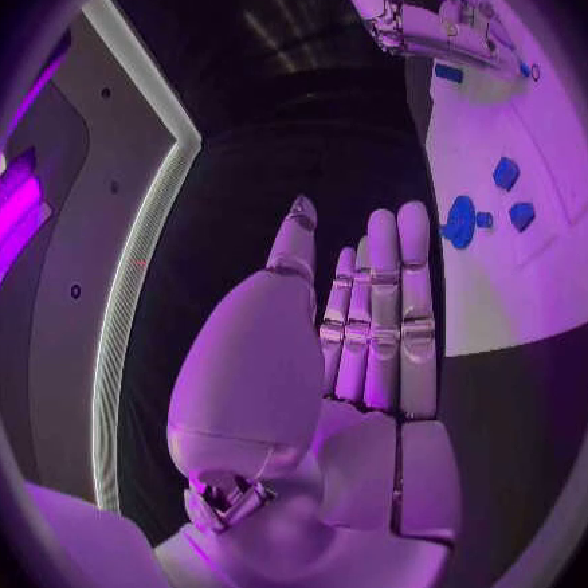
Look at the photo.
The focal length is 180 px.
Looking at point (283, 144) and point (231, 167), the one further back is point (231, 167).
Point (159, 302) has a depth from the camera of 104.5 cm.
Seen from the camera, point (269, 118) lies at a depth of 104.3 cm.
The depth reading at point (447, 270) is 24.1 cm.
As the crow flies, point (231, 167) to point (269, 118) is 39.4 cm.
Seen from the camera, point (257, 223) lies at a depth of 83.4 cm.
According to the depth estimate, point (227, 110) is 111.8 cm from the camera.
